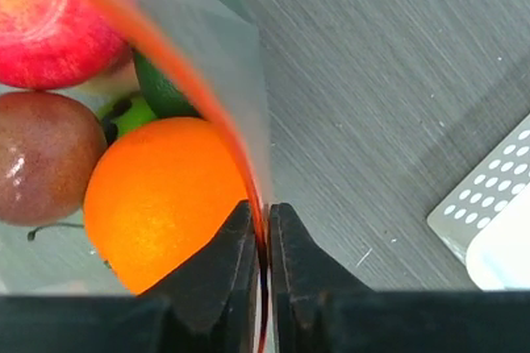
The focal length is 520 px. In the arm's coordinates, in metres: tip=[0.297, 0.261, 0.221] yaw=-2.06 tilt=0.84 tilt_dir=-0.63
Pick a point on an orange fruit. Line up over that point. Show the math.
Orange fruit: at (165, 187)
Going straight down, the gripper lands at: (247, 191)
Offset right in the picture: about -0.030 m
Offset up in the picture: about 0.002 m
Picture right, in the arm's axes = (cos(yaw), sin(yaw)) = (cos(-2.06), sin(-2.06)) = (-0.470, -0.883)
Picture up, in the arm's axes = (-sin(yaw), cos(yaw)) = (0.883, -0.470)
Move = offset right * picture right + offset up * picture up = -0.030 * (-0.470, -0.883) + 0.002 * (0.883, -0.470) = (0.016, 0.026) m
Target = tip + move = (0.297, 0.261) + (0.016, 0.026) = (0.313, 0.287) m
Length of the move = sqrt(0.016^2 + 0.026^2) = 0.031 m
Lined up already (within 0.02 m)? 0.031 >= 0.02, so no
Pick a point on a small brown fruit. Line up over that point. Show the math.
Small brown fruit: at (30, 148)
Going straight down, the gripper lands at: (247, 191)
Offset right in the picture: about -0.078 m
Offset up in the picture: about 0.016 m
Picture right, in the arm's axes = (cos(yaw), sin(yaw)) = (cos(-2.06), sin(-2.06)) = (-0.470, -0.883)
Picture up, in the arm's axes = (-sin(yaw), cos(yaw)) = (0.883, -0.470)
Move = offset right * picture right + offset up * picture up = -0.078 * (-0.470, -0.883) + 0.016 * (0.883, -0.470) = (0.051, 0.061) m
Target = tip + move = (0.297, 0.261) + (0.051, 0.061) = (0.348, 0.322) m
Length of the move = sqrt(0.051^2 + 0.061^2) = 0.080 m
Lined up already (within 0.02 m)? 0.080 >= 0.02, so no
